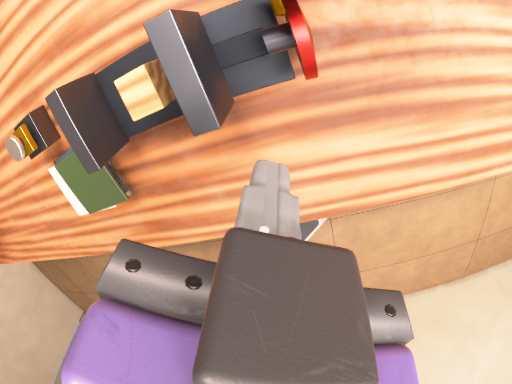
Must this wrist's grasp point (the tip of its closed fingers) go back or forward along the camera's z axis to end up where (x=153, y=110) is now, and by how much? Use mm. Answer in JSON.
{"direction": "forward", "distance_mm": 132}

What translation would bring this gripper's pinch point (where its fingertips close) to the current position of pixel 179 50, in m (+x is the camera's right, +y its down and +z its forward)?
(-0.078, -0.124, 0.051)

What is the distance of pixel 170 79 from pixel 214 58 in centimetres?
8.0

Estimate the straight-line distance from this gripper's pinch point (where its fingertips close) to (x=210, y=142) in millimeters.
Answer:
268

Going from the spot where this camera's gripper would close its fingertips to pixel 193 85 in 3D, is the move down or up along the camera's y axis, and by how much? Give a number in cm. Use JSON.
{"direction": "up", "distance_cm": 9.5}

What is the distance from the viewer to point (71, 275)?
2397mm

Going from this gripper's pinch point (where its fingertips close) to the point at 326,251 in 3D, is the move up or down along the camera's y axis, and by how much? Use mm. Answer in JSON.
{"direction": "down", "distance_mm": 20}

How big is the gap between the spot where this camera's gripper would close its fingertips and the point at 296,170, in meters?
0.270

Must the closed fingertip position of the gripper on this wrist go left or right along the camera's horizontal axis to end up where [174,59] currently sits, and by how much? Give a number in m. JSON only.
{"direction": "left", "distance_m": 0.083}

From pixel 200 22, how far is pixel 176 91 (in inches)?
4.06

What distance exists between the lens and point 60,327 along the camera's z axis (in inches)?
100.65

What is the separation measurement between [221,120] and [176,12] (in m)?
0.121

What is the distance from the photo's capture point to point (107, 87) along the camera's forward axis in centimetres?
33.3

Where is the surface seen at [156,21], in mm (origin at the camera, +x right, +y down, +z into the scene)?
(-91, -157, 192)

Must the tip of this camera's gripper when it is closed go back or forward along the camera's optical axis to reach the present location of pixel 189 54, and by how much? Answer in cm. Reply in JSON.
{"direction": "forward", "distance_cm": 5.4}

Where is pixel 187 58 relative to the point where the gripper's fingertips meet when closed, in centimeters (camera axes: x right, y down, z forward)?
(-7.0, -11.6, 5.6)

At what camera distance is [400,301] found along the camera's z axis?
7.3 cm

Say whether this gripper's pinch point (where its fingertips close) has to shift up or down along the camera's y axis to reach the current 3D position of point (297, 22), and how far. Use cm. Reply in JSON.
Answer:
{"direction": "up", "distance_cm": 13.2}

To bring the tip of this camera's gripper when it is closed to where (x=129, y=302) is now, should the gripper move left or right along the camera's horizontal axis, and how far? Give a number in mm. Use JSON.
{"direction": "left", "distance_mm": 40}

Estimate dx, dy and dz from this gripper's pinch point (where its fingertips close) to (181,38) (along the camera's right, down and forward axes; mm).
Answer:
(-75, -133, 45)
